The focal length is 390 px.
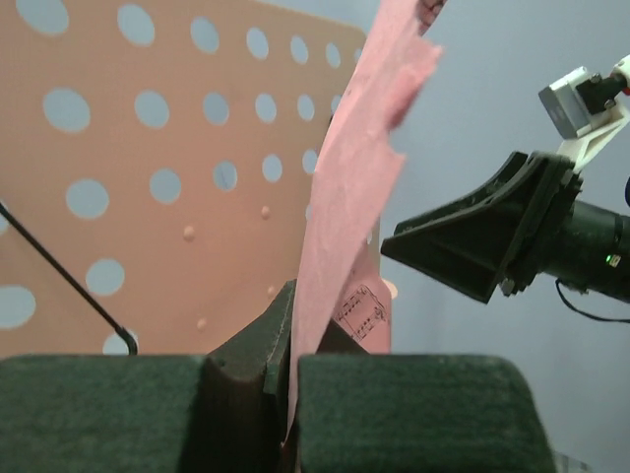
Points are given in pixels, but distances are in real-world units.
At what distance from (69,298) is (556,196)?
0.919ft

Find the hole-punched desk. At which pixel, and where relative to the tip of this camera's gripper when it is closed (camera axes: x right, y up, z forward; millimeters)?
[149, 197], offset (-90, 44, 70)

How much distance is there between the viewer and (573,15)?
0.513 meters

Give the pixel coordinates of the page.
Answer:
(354, 177)

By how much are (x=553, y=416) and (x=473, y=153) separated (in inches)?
19.91

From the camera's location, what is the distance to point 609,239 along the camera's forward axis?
245 millimetres

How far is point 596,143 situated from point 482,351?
1.892ft

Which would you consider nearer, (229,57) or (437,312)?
(229,57)

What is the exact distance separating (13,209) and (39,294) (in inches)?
1.62

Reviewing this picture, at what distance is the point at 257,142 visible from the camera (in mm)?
274

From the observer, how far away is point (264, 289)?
29.7cm

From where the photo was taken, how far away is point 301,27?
297mm

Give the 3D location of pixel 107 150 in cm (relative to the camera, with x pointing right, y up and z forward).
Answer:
(-11.0, 4.7, 20.0)

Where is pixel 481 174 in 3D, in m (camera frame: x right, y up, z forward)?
(0.269, 0.109, 0.631)

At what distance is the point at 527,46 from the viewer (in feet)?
1.793

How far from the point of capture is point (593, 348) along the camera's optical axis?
0.632 meters

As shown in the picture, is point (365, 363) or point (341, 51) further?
point (341, 51)

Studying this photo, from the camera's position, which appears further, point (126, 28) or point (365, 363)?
point (126, 28)

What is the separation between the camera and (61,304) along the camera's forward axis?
0.622 ft
